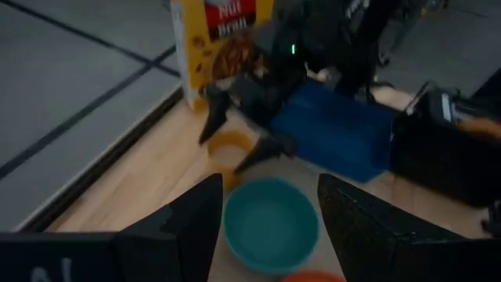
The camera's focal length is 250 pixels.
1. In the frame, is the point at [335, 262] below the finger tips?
yes
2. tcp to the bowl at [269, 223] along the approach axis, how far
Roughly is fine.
~0.27 metres
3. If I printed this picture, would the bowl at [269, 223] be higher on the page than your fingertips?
no
